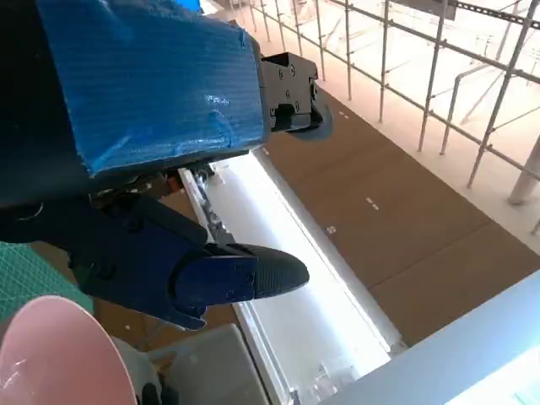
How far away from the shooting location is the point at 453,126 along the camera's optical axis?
2.68 meters

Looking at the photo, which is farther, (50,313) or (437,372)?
(437,372)

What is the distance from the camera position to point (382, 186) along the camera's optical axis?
2.52 m

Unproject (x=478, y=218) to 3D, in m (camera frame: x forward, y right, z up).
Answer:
(2.189, 1.400, -0.090)

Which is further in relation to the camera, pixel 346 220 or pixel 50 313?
pixel 346 220

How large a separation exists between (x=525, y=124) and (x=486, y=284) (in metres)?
1.23

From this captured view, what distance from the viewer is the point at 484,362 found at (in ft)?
3.10

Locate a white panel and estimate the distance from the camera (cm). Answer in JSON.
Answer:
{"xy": [323, 310], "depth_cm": 202.9}

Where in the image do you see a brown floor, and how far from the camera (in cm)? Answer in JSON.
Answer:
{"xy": [387, 210], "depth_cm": 235.7}

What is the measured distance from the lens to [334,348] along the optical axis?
1882 mm

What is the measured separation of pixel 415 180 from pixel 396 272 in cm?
82.1

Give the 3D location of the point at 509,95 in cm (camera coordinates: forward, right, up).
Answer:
(231.9, 170.1, 77.1)

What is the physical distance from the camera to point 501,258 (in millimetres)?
1975

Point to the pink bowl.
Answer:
(51, 354)

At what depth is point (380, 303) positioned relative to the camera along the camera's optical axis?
6.345 ft

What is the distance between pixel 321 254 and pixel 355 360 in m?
0.69

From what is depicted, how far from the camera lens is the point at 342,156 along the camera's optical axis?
2.82m

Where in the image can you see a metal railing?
(429, 76)

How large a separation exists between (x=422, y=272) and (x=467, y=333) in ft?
3.45

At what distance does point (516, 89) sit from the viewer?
2.26 m

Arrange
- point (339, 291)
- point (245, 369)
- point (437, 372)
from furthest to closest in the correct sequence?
point (339, 291) → point (245, 369) → point (437, 372)
